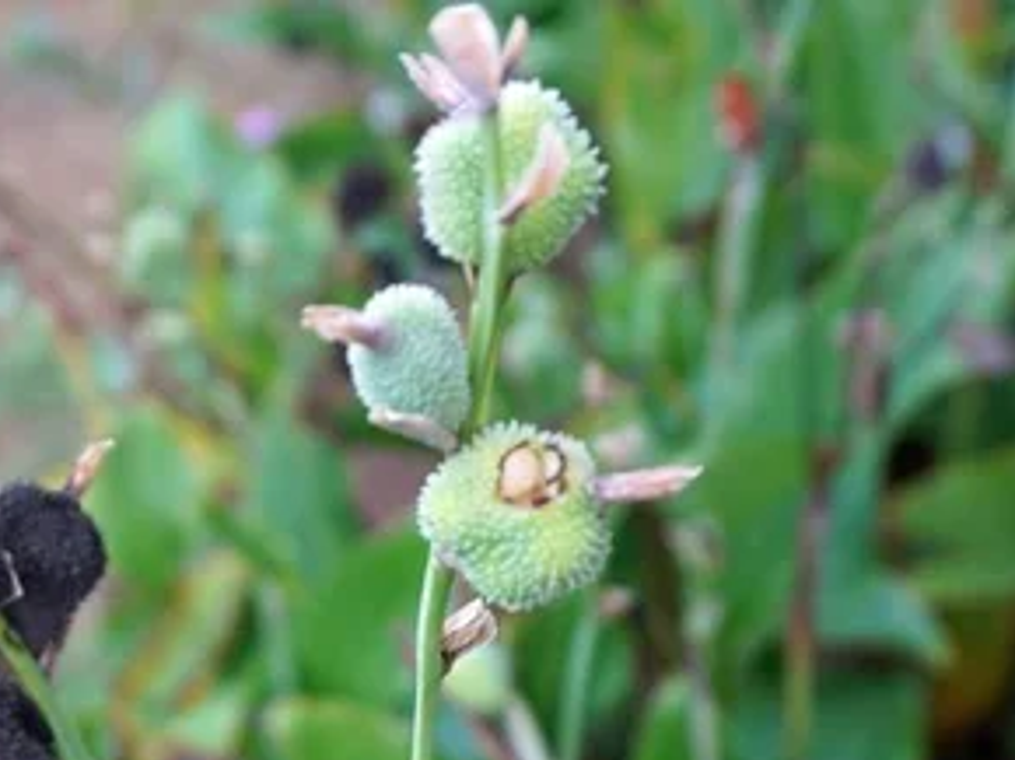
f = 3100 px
- the green seed pod seen at (519, 516) physical width: 2.0 cm.
- width across the fuzzy green pod seen at (519, 152): 2.0 cm.
- range to the green seed pod seen at (519, 516): 32.0 cm.
